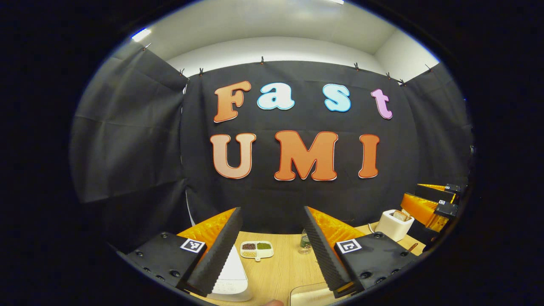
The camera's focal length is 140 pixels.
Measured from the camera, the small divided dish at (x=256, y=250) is four hundred ninety-six millimetres away.
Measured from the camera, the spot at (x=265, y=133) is seven hundred ninety-nine millimetres away.
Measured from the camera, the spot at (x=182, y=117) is nine hundred thirty-one millimetres away.
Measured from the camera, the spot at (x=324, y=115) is seven hundred thirty-one millimetres away.
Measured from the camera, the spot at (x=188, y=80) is nine hundred thirty-eight millimetres away.
